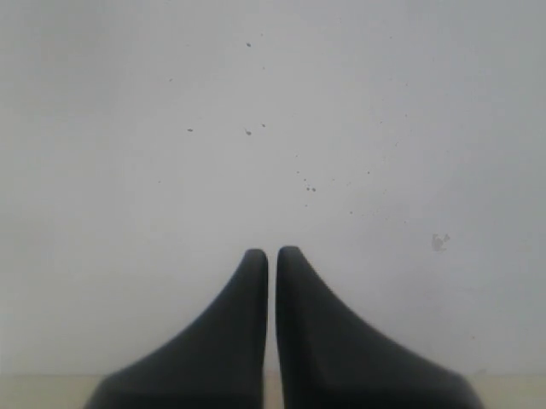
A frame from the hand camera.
Can you tell me whether the spot at [293, 326] or the spot at [429, 18] is closer to the camera? -> the spot at [293, 326]
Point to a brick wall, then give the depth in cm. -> not in view
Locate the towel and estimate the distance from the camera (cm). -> not in frame
I want to know how far the pale wall at [273, 127] is from the spot at [87, 382]. [cm] -> about 52.1 cm
